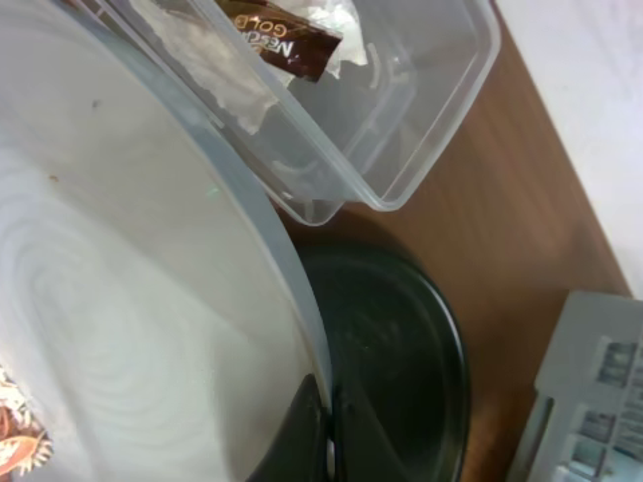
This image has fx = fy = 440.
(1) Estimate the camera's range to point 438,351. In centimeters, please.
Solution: Point 438,351 sits about 44.8 cm away.
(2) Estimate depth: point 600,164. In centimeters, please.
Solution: Roughly 59.6 cm.
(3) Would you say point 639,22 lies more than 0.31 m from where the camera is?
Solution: yes
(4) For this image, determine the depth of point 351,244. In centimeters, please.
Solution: Depth: 37.3 cm.
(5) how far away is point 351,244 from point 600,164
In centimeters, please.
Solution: 44.3 cm or so.
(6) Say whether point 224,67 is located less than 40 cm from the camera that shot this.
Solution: yes
